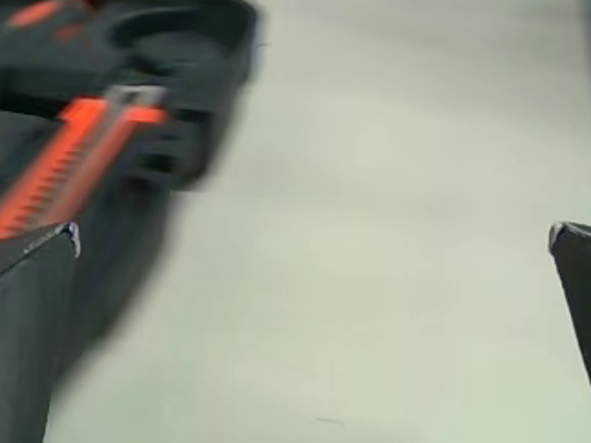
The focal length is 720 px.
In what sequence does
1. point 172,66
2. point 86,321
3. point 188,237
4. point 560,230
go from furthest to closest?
point 172,66 > point 188,237 > point 86,321 > point 560,230

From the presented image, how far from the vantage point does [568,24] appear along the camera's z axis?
1.166 feet

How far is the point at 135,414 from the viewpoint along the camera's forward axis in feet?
0.513

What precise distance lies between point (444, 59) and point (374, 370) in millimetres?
186

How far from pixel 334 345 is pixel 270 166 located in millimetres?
82

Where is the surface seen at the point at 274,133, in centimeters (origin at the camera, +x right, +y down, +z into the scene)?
(-0.8, -3.2, 25.9)

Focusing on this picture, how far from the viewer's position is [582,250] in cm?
10.0

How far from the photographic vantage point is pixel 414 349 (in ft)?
0.579

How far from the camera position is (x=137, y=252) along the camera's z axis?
0.181 m

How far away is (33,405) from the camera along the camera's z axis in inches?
3.31

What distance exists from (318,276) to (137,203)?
52mm

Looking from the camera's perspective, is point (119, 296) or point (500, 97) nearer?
point (119, 296)

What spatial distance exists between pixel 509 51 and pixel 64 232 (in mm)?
272

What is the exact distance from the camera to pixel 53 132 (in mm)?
216

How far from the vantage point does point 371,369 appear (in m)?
0.171

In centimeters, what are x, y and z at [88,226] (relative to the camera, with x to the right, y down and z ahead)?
(-5.2, 0.1, 17.9)

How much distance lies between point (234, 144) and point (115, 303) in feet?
0.300

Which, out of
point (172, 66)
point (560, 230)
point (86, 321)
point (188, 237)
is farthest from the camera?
point (172, 66)

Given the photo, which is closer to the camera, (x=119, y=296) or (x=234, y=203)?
(x=119, y=296)

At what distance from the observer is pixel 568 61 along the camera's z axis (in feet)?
1.057

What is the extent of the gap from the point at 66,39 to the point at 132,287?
127mm

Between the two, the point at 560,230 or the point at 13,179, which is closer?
the point at 560,230

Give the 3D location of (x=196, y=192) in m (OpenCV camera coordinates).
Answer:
(-0.032, -0.009, 0.228)
